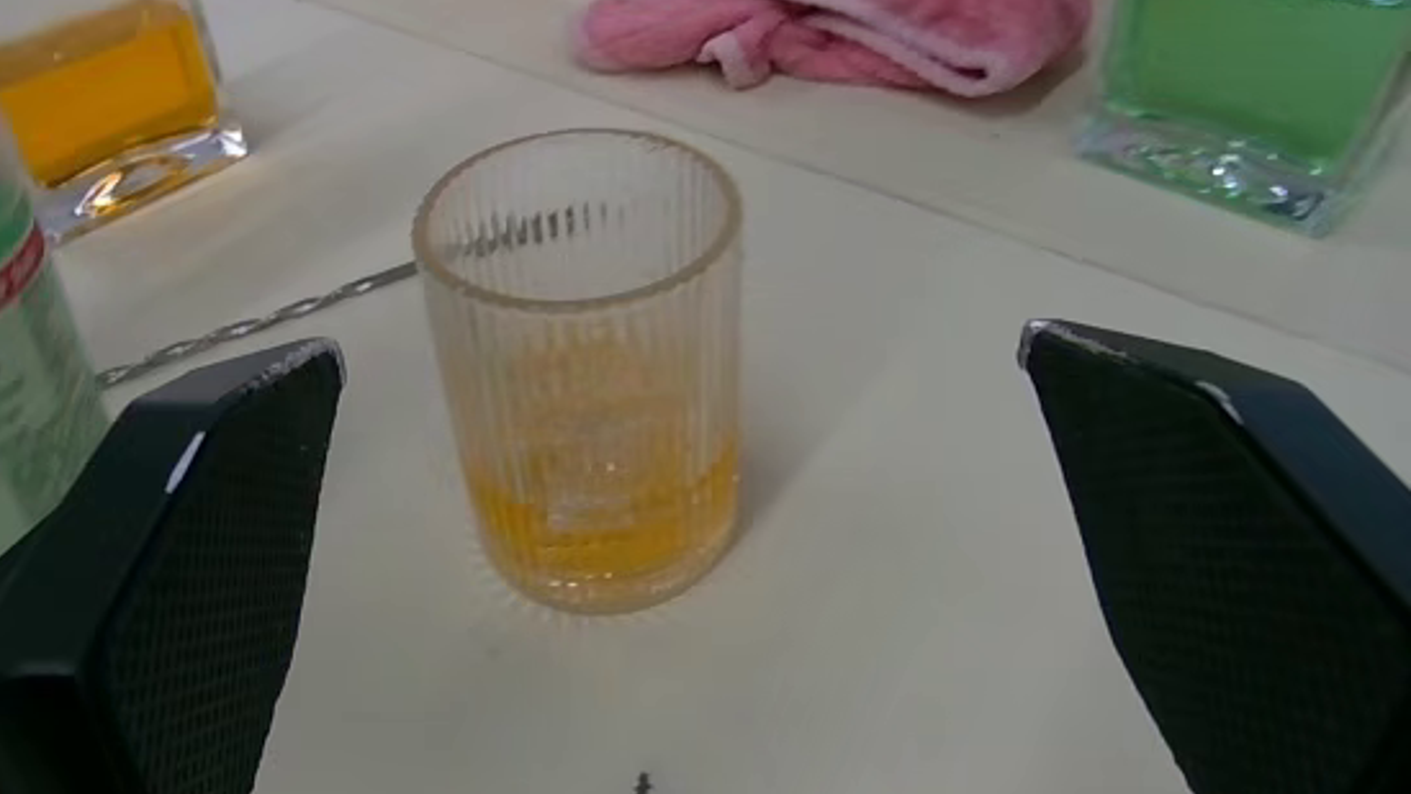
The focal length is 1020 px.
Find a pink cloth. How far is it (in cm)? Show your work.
Pixel: (849, 8)
Edges: (598, 0), (1089, 22)
Size in pixels = √((1089 − 598)² + (22 − 0)²) = 491 px
Actual size ≈ 21.1 cm
Distance from the camera = focal length × actual size ÷ size in pixels = 1020 × 21.1 ÷ 491 = 43.8 cm
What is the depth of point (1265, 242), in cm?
32.9
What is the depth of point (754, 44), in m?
0.430
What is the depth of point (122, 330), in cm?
33.6
